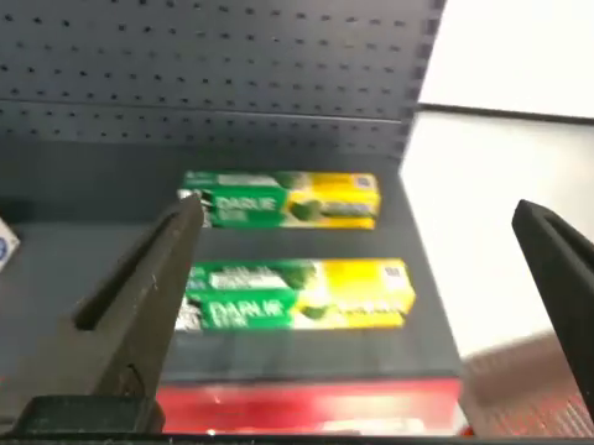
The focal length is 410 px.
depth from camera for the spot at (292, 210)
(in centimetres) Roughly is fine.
41 cm.
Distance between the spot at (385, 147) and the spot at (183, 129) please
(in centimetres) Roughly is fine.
26 cm.
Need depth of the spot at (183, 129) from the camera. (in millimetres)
509 mm.
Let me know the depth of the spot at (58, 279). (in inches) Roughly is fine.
15 in.
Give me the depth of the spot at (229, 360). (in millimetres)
320 mm.
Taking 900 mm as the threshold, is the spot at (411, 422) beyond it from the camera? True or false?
False.
